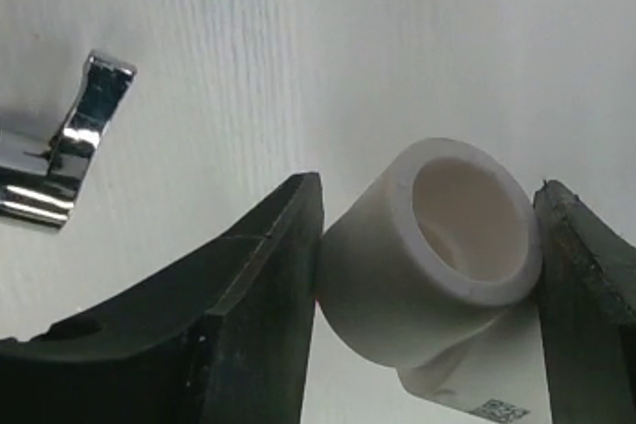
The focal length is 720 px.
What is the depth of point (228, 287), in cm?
8.9
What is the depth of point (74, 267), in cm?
26.9
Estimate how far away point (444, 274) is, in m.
0.117
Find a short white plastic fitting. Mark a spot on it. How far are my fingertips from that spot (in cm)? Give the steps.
Where the fingertips would meet: pixel (424, 200), depth ≈ 14.9 cm
Short white plastic fitting: pixel (438, 274), depth ≈ 11.6 cm
Forward = object depth - fingertip depth = 11.6 - 14.9 = -3.3 cm
Right of the fingertips ≈ 0.2 cm
Down from the fingertips ≈ 0.8 cm
Total distance = sqrt(forward^2 + right^2 + down^2) = sqrt((-3.3)^2 + 0.2^2 + 0.8^2) = 3.4 cm
